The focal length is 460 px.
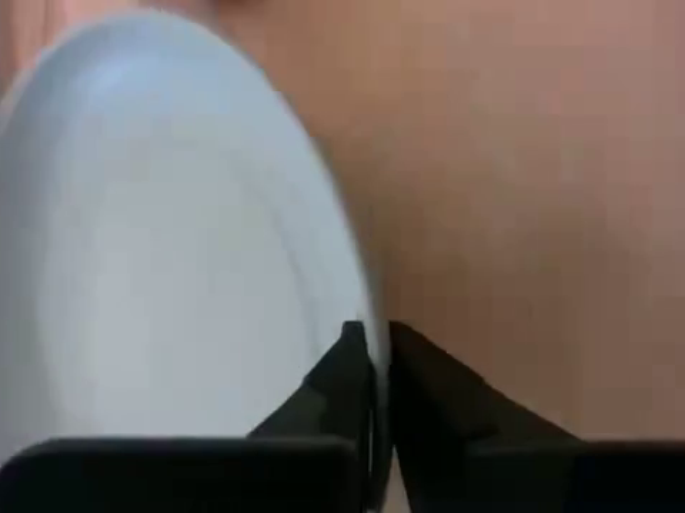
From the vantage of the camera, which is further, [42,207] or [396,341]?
[42,207]

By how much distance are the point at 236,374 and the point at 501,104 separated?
11.7 centimetres

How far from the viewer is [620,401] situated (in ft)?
0.410

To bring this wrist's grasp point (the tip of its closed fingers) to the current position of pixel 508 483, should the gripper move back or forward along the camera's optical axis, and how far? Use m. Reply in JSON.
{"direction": "back", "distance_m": 0.064}

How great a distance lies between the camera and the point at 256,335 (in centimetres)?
14.5

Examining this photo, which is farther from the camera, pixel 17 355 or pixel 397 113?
pixel 17 355

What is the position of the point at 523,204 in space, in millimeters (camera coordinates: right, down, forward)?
(52, -15, 135)

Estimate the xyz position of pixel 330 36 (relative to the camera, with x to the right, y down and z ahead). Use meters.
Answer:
(-0.004, -0.076, 0.159)

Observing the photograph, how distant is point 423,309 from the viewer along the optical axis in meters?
0.147

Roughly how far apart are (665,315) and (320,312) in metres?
0.091

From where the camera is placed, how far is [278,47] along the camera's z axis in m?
0.167

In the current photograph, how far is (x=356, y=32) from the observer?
0.156m

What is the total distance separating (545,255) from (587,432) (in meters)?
0.051

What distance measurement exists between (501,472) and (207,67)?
0.410ft

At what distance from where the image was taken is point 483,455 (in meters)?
0.052

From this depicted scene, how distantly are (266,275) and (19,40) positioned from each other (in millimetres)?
209

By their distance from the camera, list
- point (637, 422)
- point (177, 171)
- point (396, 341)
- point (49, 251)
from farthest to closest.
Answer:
point (49, 251)
point (177, 171)
point (637, 422)
point (396, 341)

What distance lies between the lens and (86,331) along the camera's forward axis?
0.579 ft

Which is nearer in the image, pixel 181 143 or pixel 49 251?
pixel 181 143

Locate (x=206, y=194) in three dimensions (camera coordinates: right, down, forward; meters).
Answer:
(-0.044, -0.020, 0.147)

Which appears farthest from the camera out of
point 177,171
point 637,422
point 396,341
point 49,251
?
point 49,251

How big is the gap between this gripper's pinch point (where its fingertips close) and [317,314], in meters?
0.027

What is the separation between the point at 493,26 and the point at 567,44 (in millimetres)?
22

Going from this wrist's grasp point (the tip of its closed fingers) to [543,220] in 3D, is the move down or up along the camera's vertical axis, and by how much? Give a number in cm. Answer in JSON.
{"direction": "up", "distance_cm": 3.1}

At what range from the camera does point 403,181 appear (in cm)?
14.9

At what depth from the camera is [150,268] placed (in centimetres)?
16.2

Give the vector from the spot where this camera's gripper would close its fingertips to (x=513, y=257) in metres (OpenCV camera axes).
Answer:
(0.041, -0.020, 0.026)
